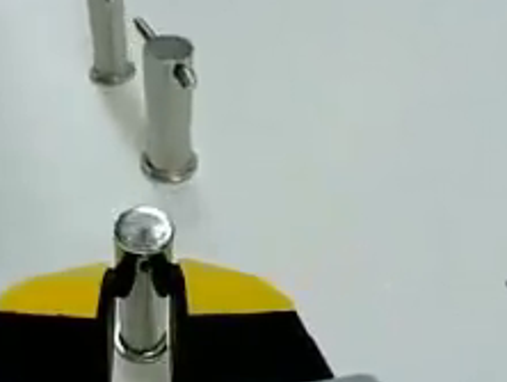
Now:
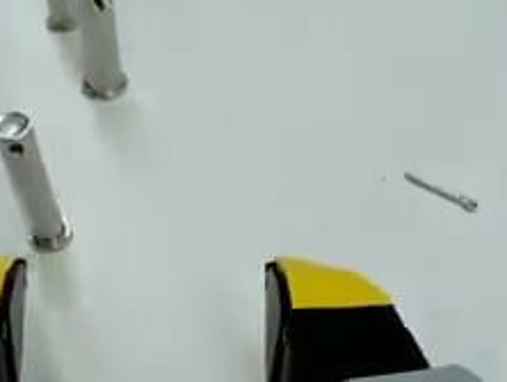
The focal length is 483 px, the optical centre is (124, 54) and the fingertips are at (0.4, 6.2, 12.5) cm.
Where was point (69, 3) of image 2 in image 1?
[120, 53]
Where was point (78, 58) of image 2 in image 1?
[136, 126]
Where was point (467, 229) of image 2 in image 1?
out of view
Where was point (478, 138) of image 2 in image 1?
out of view
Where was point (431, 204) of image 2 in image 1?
out of view
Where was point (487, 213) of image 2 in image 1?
out of view
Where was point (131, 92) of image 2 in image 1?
[198, 172]
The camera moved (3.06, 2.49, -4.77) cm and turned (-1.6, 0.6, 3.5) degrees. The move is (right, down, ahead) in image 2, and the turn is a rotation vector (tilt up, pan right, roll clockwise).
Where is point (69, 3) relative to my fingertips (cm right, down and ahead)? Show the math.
In image 1: (120, 53)
Lens distortion: small
Without the rotation = (120, 53) rotated by (1.6, -0.6, -3.5) degrees = (114, 40)
Disparity in x = 114 - 69 = 45 px
Pixels from centre = 114 - 124 = -10 px
Depth = (focal length · move right - pixels from centre · move ahead) / disparity = (483 · 3.06 - (-10) · (-4.77)) / 45 = (1477.98 - 47.7) / 45 = 1430.28 / 45 = 31.8 cm
Right of the camera = (x - centre x) · depth / focal length = (69 - 124) · 31.8 / 483 = -3.6 cm
Down from the camera = (y - centre y) · depth / focal length = (3 - 54) · 31.8 / 483 = -3.4 cm
Offset = (right, down, depth) - fingertips = (-3.6, -3.4, 31.8) - (0.4, 6.2, 12.5) = (-4.0, -9.6, 19.3) cm
Between the fingers? no
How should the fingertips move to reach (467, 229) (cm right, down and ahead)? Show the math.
In image 1: out of view, so can't triangulate
Depth ≈ 15.8 cm
Right of the camera ≈ 14.7 cm
Down from the camera ≈ 7.5 cm
Offset = (right, down, depth) - fingertips = (14.7, 7.5, 15.8) - (0.4, 6.2, 12.5) = (14.3, 1.3, 3.3) cm
Between the fingers? no
